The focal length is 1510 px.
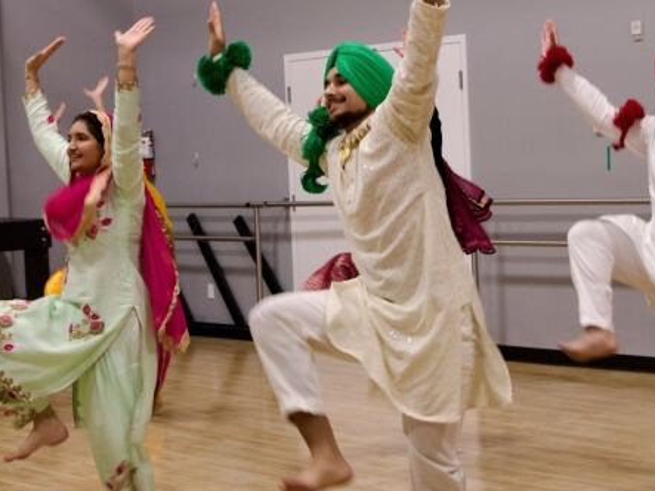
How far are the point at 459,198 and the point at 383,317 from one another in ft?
1.30

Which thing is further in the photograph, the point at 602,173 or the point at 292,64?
the point at 292,64

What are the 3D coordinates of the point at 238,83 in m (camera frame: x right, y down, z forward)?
(-0.25, -0.45, 4.23)

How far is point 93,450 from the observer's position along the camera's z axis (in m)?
4.66

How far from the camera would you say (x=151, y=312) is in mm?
4693

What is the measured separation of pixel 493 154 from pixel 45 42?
3.73 meters

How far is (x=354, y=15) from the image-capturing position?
10.0 meters

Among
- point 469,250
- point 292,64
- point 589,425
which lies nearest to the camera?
point 469,250

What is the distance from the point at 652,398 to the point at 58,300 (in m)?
3.88

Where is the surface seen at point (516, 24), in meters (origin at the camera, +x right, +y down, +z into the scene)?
(1.13, -1.32, 9.06)

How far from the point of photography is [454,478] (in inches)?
150

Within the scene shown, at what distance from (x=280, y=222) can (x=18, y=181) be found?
199cm

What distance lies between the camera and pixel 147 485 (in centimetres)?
465

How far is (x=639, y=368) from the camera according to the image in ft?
28.1

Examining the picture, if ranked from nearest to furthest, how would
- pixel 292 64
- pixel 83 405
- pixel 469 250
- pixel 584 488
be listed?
pixel 469 250
pixel 83 405
pixel 584 488
pixel 292 64

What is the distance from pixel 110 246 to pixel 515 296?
4.86 meters

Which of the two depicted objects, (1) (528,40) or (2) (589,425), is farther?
(1) (528,40)

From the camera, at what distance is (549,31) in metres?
5.92

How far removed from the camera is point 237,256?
10895 millimetres

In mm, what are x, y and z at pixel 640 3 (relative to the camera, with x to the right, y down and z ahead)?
(1744, -1345, 8475)

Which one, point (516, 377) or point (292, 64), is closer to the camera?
point (516, 377)

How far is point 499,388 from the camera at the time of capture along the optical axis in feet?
12.8

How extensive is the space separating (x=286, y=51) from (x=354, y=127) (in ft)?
21.9
